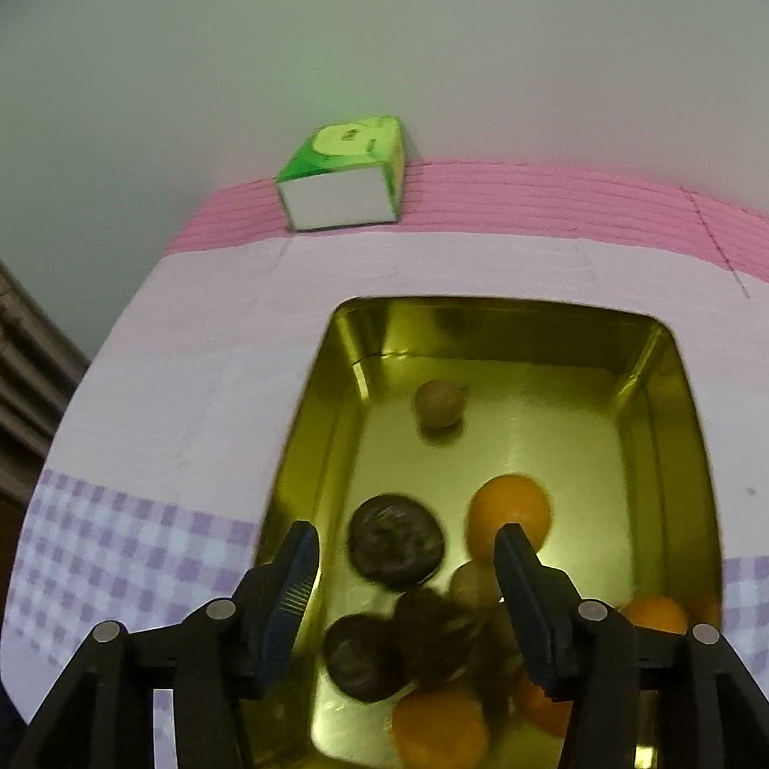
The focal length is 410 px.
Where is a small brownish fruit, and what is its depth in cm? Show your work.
Location: (437, 403)
Opposite edges: (413, 406), (463, 410)
Apparent size = √((463 − 413)² + (410 − 406)²) = 50 px
Real size ≈ 2.4 cm
Distance = focal length × real size ÷ apparent size = 410 × 2.4 ÷ 50 = 19.7 cm
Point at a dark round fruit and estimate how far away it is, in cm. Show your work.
Location: (397, 540)
Opposite edges: (349, 521), (442, 562)
Apparent size = √((442 − 349)² + (562 − 521)²) = 102 px
Real size ≈ 4.2 cm
Distance = focal length × real size ÷ apparent size = 410 × 4.2 ÷ 102 = 16.9 cm
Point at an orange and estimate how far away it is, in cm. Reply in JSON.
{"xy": [510, 513], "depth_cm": 14.9}
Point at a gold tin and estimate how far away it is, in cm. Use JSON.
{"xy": [700, 453], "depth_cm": 13.5}
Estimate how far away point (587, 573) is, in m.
0.16
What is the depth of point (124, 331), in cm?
29.4
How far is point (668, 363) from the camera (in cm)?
16.7
